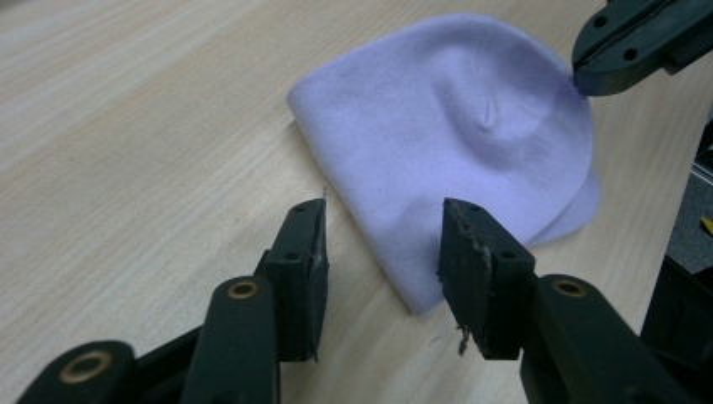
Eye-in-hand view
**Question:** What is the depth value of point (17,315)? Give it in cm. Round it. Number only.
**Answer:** 9

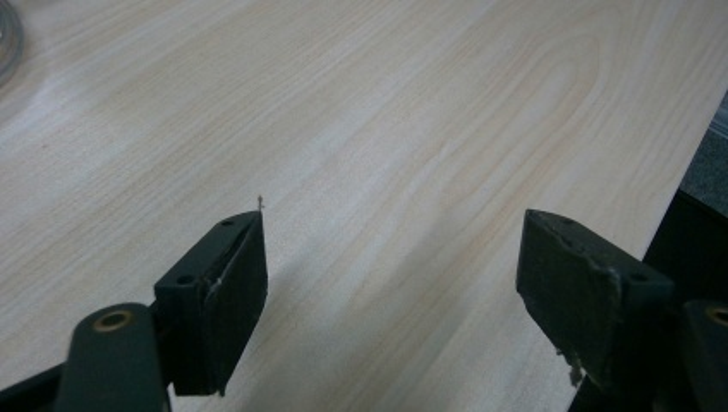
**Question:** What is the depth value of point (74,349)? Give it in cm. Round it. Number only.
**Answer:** 6

